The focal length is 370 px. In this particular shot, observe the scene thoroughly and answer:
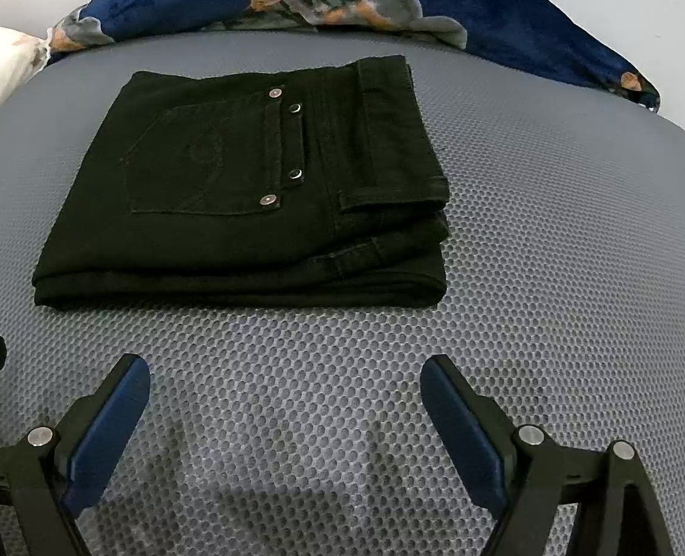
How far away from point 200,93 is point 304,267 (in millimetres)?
187

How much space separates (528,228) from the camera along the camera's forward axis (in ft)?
0.818

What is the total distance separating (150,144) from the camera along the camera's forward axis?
0.774ft

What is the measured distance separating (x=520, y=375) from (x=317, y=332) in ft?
0.397

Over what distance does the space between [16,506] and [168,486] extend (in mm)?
126

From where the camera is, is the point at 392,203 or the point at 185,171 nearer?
the point at 392,203

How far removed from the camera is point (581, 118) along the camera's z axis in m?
0.352

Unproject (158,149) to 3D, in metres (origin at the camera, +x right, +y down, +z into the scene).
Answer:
(-0.131, -0.093, 0.233)

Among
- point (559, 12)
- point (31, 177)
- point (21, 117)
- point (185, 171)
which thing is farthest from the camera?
point (559, 12)

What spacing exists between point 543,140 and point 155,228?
1.153ft

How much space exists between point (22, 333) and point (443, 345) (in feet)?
0.882

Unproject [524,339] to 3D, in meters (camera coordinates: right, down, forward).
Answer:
(0.110, 0.037, 0.203)

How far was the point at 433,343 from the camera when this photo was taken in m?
0.201

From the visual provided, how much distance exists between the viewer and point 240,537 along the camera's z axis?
14.1 cm

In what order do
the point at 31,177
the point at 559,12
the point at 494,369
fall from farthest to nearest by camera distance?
the point at 559,12 → the point at 31,177 → the point at 494,369

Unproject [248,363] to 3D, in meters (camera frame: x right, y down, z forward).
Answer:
(-0.048, 0.045, 0.188)

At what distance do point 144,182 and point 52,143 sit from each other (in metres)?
0.203

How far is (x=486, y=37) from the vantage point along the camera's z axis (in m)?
0.376

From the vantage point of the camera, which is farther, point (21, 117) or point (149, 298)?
point (21, 117)

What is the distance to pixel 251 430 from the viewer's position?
0.558ft

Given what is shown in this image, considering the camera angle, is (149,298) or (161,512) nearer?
(161,512)

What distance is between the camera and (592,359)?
0.654 feet

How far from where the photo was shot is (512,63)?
0.395 m
